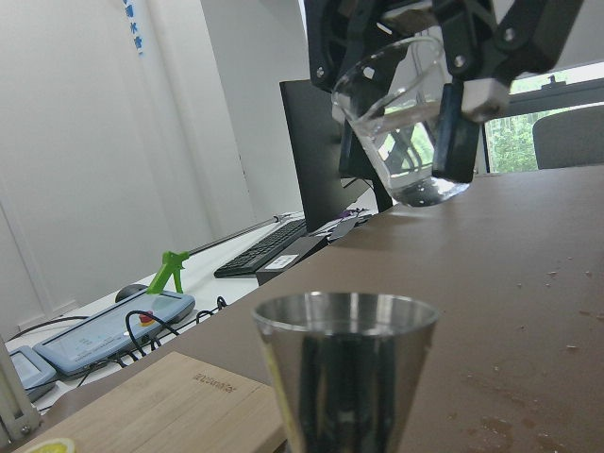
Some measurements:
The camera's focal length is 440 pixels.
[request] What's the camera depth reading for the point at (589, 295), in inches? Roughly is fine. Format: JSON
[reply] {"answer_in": 21}
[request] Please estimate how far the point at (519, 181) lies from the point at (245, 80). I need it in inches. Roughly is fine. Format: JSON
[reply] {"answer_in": 68}
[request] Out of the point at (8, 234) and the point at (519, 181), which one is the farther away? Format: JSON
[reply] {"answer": "point at (8, 234)"}
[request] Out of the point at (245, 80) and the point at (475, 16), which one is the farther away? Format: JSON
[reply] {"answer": "point at (245, 80)"}
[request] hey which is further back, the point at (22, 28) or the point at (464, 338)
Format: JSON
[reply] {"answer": "point at (22, 28)"}
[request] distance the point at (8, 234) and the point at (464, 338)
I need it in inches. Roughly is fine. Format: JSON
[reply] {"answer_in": 92}
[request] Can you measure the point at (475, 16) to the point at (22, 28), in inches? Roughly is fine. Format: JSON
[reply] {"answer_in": 106}
